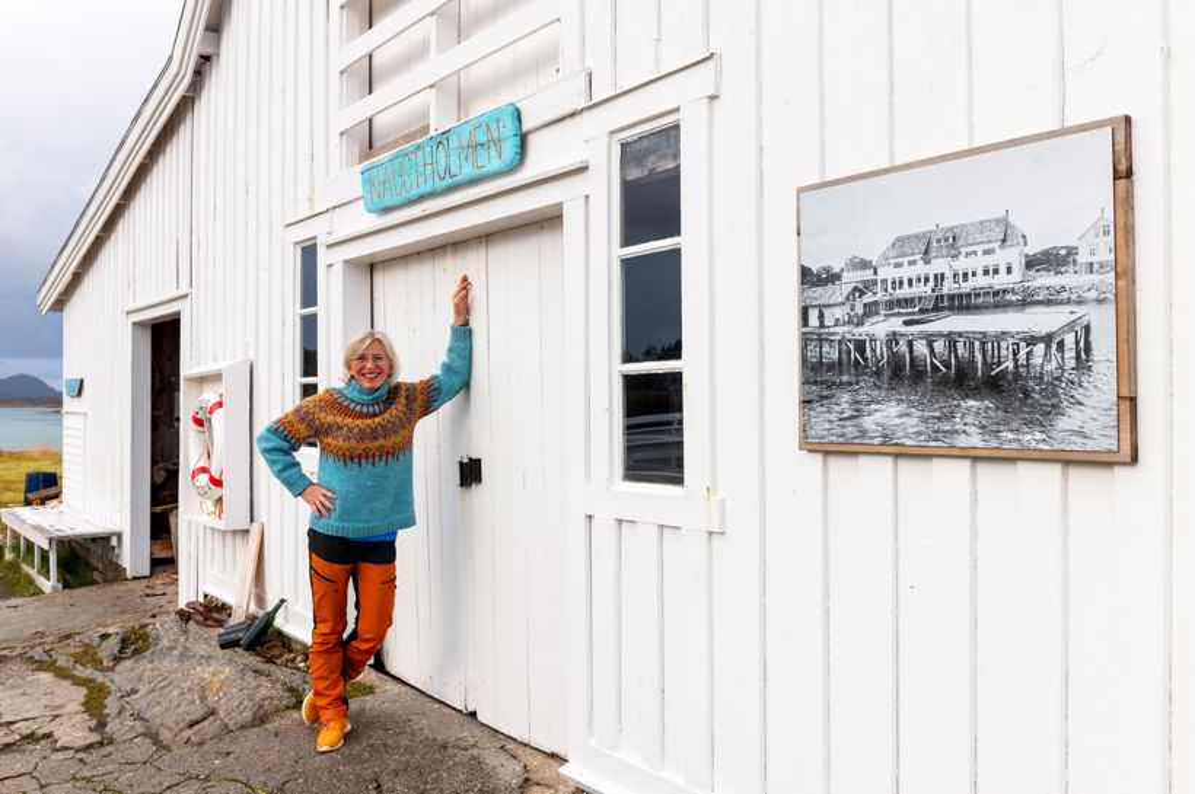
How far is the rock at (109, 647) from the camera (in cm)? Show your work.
Opposite edges: (113, 630), (104, 668)
Physical size ≈ 24.5 cm
Apparent size = √((113 - 104)² + (668 - 630)²) = 39 px
Focal length ≈ 870 px
Distance from the camera = focal length × physical size / apparent size = 870 × 24.5 / 39 = 546.5 cm
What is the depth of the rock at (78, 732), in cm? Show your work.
Opposite edges: (50, 732), (100, 732)
Physical size ≈ 24.7 cm
Apparent size = 100 - 50 = 50 px
Distance from the camera = focal length × physical size / apparent size = 870 × 24.7 / 50 = 429.8 cm
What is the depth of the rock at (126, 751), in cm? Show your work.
Opposite edges: (99, 759), (158, 746)
Physical size ≈ 27.3 cm
Apparent size = √((158 - 99)² + (759 - 746)²) = 60 px
Distance from the camera = focal length × physical size / apparent size = 870 × 27.3 / 60 = 395.9 cm
